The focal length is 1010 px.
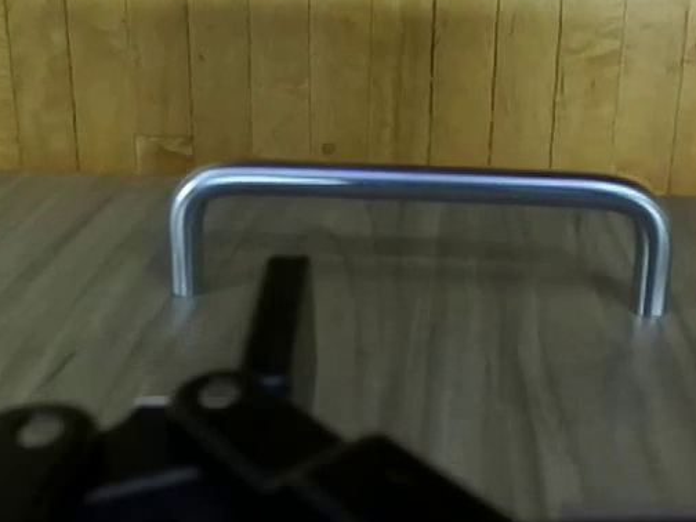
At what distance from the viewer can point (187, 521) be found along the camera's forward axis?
119mm

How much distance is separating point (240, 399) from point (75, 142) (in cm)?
94.6

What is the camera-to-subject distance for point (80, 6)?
3.173 feet

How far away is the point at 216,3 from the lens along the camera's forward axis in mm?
958

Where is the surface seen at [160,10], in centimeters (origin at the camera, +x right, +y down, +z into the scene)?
(-17.9, -24.1, 96.4)

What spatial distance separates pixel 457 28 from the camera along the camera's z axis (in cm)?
94.8

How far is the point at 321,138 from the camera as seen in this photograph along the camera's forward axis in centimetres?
100.0

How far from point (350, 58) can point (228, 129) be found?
141 millimetres

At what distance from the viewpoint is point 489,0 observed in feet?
3.069

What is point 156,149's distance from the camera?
101.6cm

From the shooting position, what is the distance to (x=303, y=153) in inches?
39.68

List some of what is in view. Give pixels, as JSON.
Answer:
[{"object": "metal handle", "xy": [419, 182]}]

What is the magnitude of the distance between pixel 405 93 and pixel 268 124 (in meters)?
0.139

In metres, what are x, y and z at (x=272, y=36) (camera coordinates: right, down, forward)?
(-0.072, -0.217, 0.967)

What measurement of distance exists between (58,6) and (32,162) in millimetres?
162
